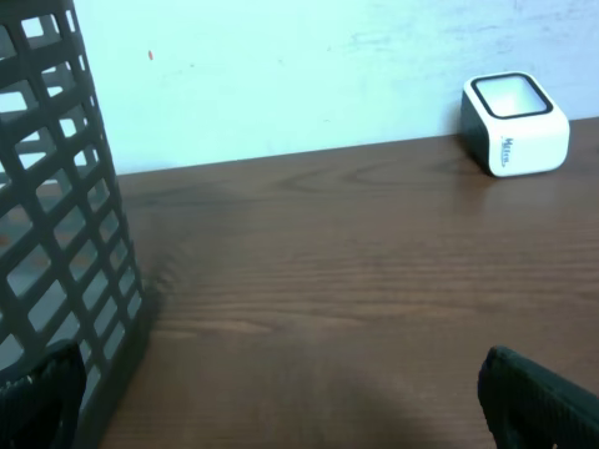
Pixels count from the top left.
[request] whether the surface at [523, 272] is farther from the viewer than the surface at [212, 48]
Write 1 for yes and 0 for no.
[reply] 0
[request] The surface at [156, 31] from the surface at [110, 337], distance (meters)?
[reply] 0.423 m
[request] How far from the surface at [212, 48] is the surface at [523, 272] (meters)?
[reply] 0.448 m
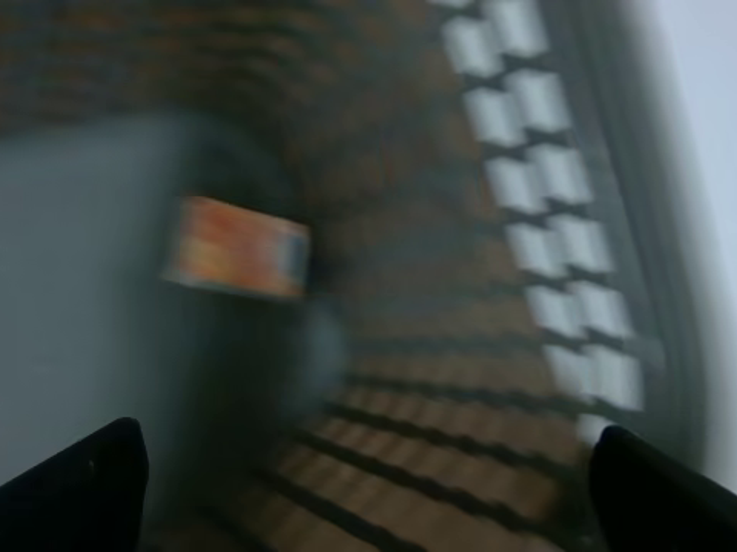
[request] whether the surface at [14, 376] is farther from the viewer than the surface at [212, 108]
Write 1 for yes and 0 for no.
[reply] 0
[request] The surface at [212, 108] from the surface at [14, 376], distance (meters)?
[reply] 0.187 m
[request] How far from the surface at [189, 512] is the surface at [188, 509] (meters)?
[reply] 0.002 m
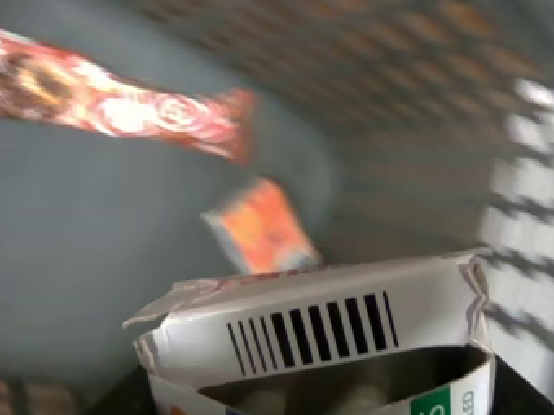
[request] whether the surface at [158, 355] is farther from the viewer than the surface at [491, 83]
Write 1 for yes and 0 for no.
[reply] 0
[request] The surface at [473, 72] from the surface at [158, 355], distance (meters)?
[reply] 0.262 m
[request] How far from the surface at [471, 293] is the surface at [532, 17] (meters)?
[reply] 0.213 m
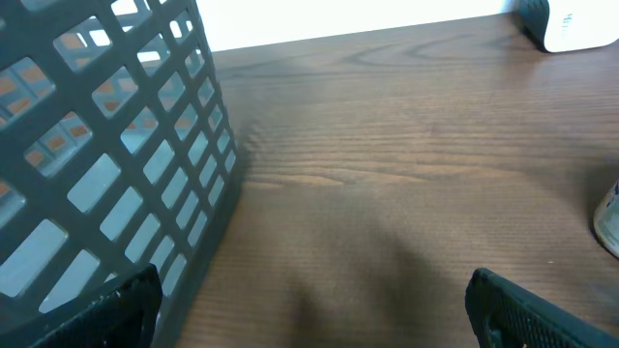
[request] whether the surface at [44, 35] is farther from the viewer than the surface at [331, 226]
Write 1 for yes and 0 for no.
[reply] 0
[request] The surface at [121, 258] from the surface at [462, 274], distance (meters)?
[reply] 0.216 m
[request] How far from the surface at [331, 226] is the surface at [473, 28] (meters)?
[reply] 0.411 m
